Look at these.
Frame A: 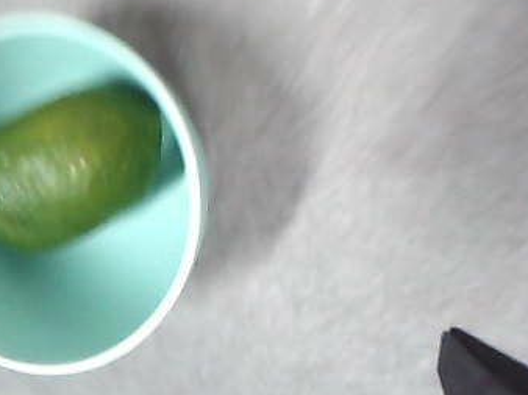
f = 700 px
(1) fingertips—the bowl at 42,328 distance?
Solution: 14.3 cm from the fingertips.
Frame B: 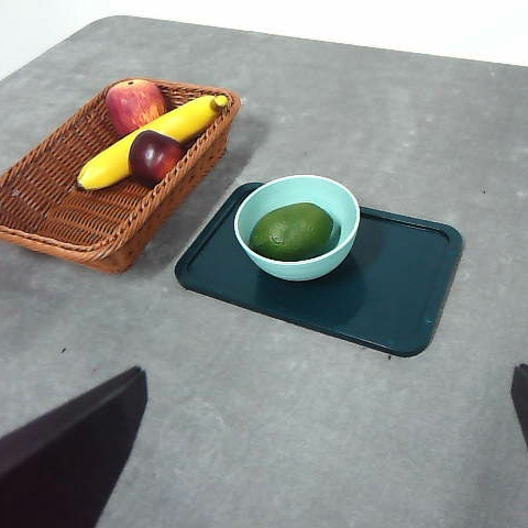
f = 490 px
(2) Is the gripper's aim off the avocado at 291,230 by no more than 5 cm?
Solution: no
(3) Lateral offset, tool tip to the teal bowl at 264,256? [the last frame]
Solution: About 6.1 cm left, I think.
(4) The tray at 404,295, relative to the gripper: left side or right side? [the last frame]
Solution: It's right for the tray at 404,295.
